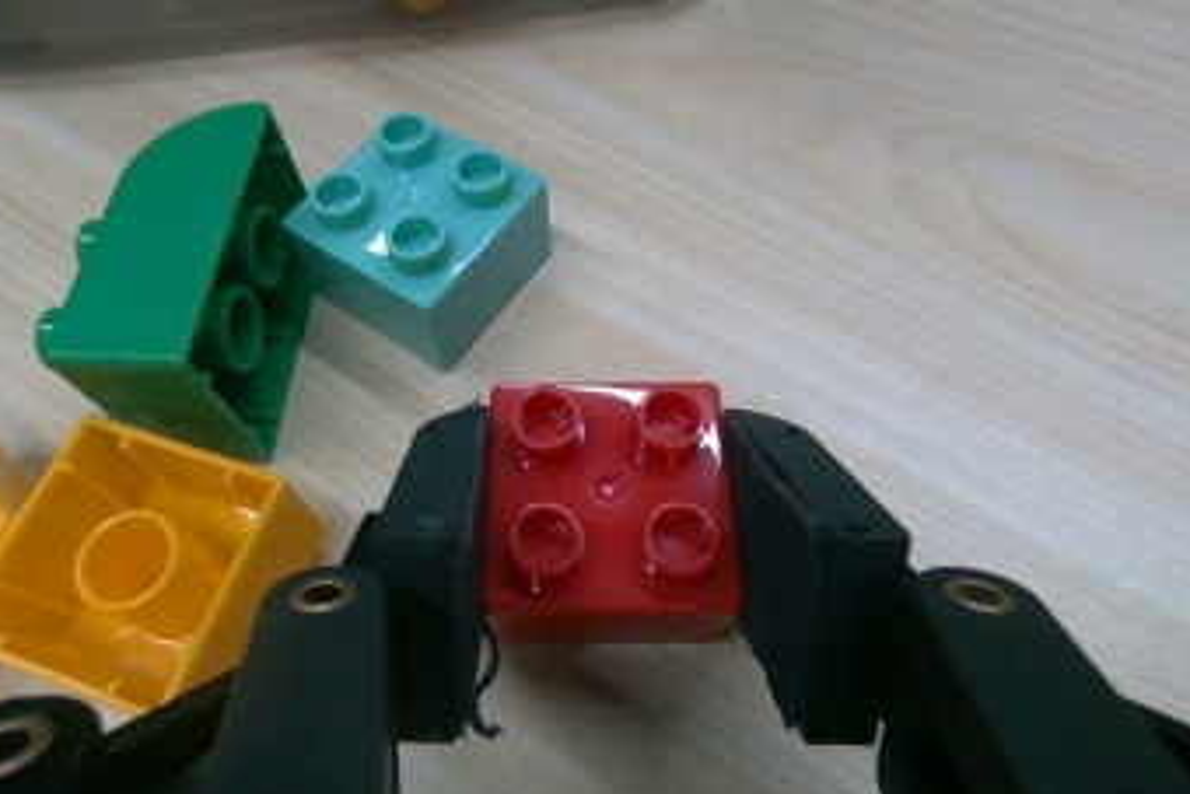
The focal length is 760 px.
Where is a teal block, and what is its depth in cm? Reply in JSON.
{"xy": [414, 229], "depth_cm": 11.8}
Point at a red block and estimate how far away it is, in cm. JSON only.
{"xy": [610, 536], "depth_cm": 8.6}
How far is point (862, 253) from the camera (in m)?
0.138
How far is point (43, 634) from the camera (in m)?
0.097
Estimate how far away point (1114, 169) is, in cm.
14.5
